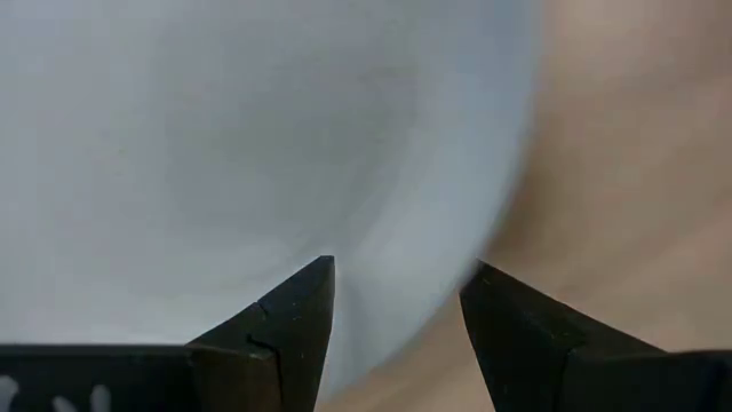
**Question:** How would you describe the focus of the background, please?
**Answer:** Soft and blurry

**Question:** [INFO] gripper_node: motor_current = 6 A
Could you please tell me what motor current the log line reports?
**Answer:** The log line reports a motor current of 6 A.

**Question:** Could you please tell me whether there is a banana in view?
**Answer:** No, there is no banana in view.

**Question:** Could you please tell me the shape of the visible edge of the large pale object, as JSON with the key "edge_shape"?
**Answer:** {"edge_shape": "curved"}

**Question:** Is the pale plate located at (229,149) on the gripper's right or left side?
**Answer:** Left.

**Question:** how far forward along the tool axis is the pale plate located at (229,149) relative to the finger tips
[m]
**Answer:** 0.016 m.

